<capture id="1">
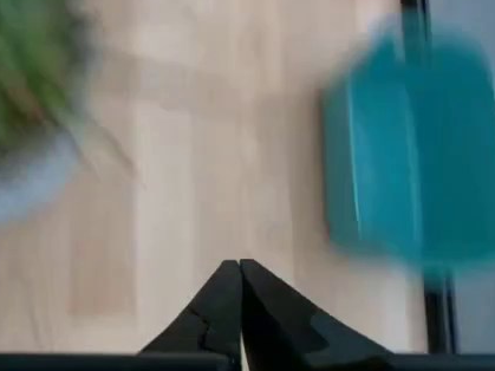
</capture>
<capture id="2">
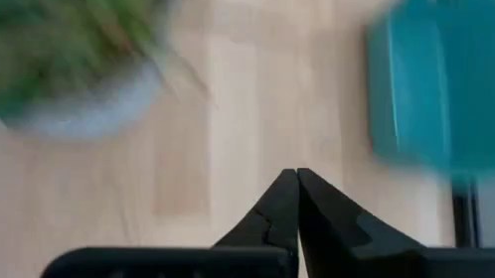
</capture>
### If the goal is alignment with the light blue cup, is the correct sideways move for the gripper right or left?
Right

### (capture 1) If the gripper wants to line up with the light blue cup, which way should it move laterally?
Right

